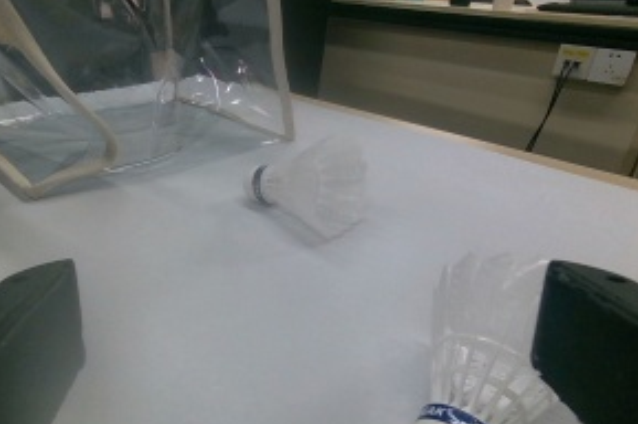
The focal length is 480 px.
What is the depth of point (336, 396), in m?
0.183
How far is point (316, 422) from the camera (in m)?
0.171
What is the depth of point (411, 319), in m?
0.226
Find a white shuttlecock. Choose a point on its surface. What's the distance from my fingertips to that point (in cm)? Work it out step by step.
Where the fingertips would meet: at (302, 272), depth ≈ 11.2 cm
White shuttlecock: at (312, 184), depth ≈ 28.7 cm
Forward = object depth - fingertip depth = 28.7 - 11.2 = 17.5 cm
Right of the fingertips ≈ 2.0 cm
Down from the fingertips ≈ -4.2 cm
Straight-line distance = √(forward² + right² + down²) = √(17.5² + 2.0² + (-4.2)²) = 18.1 cm
